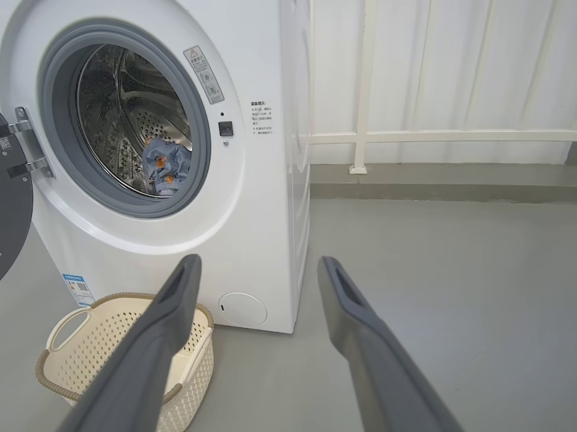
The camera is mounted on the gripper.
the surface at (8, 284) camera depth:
0.791 m.
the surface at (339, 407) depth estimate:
0.515 m.
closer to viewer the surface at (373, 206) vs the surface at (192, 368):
The surface at (192, 368).
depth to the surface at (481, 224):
1.008 m.
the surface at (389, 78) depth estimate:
1.128 m.
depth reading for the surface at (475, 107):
1.165 m.
